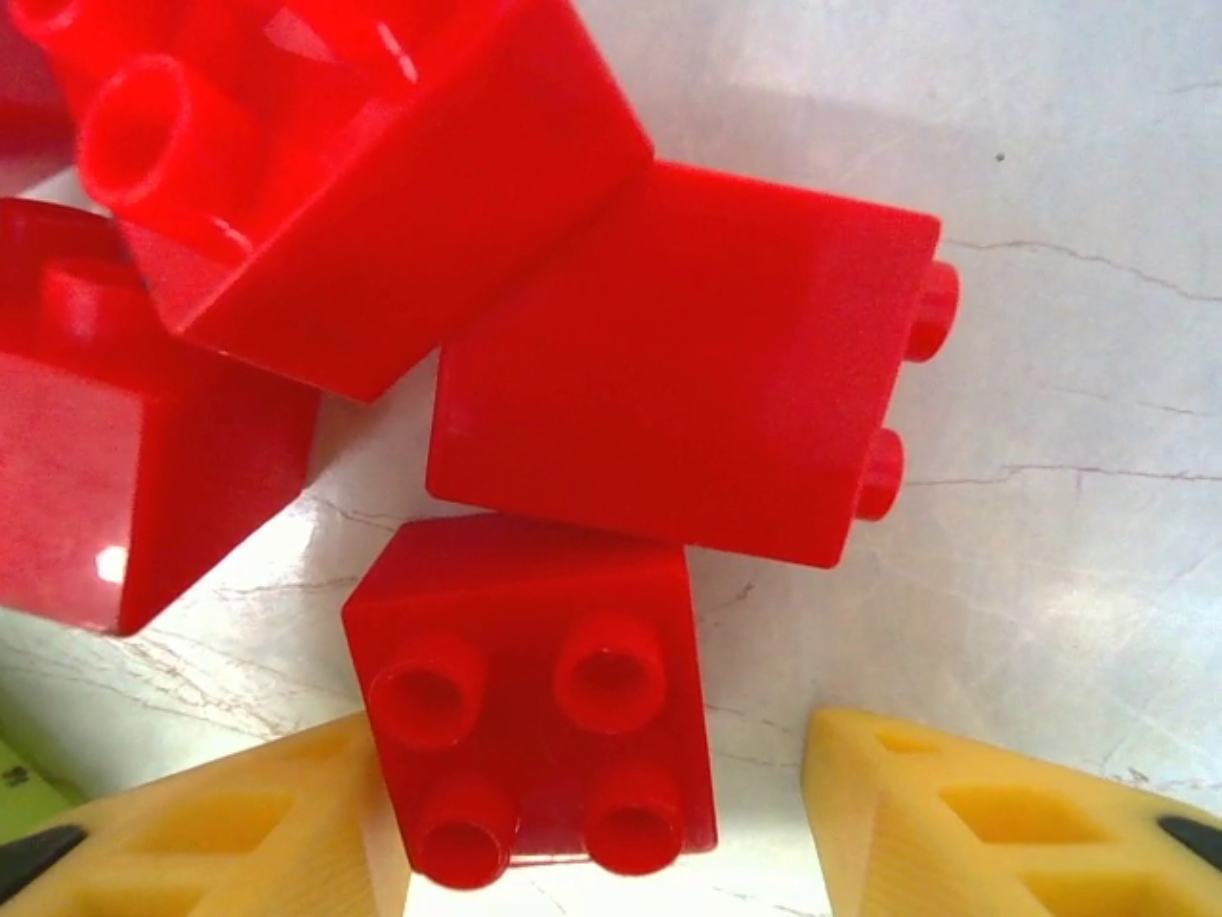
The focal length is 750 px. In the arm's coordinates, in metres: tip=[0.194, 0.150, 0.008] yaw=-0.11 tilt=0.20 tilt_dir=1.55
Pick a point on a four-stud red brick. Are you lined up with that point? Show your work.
Four-stud red brick: at (537, 698)
Going straight down, the gripper lands at: (614, 744)
Gap right in the image ≈ -0.006 m
Gap up in the image ≈ 0.018 m
Image right, in the arm's axes = (cos(yaw), sin(yaw)) = (cos(-0.11), sin(-0.11)) = (0.994, -0.110)
Image up, in the arm's axes = (-sin(yaw), cos(yaw)) = (0.110, 0.994)
Move = gap right × image right + gap up × image up = -0.006 × (0.994, -0.110) + 0.018 × (0.110, 0.994) = (-0.004, 0.019) m
Target = tip + move = (0.194, 0.150) + (-0.004, 0.019) = (0.190, 0.169) m
Length of the move = √((-0.004)² + 0.019²) = 0.019 m
Lined up (within 0.02 m)? 0.019 < 0.02, so yes
